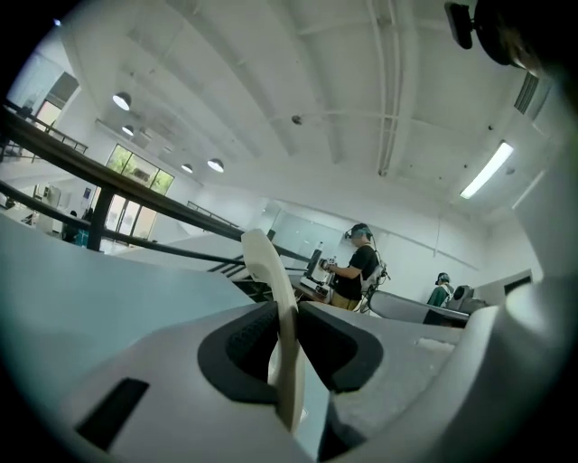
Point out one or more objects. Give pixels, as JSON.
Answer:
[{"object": "handset", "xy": [270, 272]}]

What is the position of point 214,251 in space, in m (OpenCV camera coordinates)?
(-1.522, 0.403, 2.563)

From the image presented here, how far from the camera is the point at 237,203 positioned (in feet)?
16.005

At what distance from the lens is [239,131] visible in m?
3.627

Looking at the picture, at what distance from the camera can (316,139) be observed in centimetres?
300.4

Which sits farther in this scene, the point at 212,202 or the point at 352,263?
the point at 212,202

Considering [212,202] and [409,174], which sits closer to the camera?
[409,174]

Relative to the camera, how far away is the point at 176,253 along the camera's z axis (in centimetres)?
60.5

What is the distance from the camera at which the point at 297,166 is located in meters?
3.728

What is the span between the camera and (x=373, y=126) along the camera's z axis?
192.2 cm

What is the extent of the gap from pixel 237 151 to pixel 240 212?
2.370 m

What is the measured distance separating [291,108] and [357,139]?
1595mm

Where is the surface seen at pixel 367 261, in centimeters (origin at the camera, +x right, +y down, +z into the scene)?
(74.5, 28.6, 119.2)

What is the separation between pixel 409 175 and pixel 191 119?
6583mm

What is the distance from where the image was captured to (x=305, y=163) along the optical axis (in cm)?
364.2

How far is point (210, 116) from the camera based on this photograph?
302.4 cm

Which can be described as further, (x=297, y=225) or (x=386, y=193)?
(x=297, y=225)

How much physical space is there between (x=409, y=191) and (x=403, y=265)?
1.634m
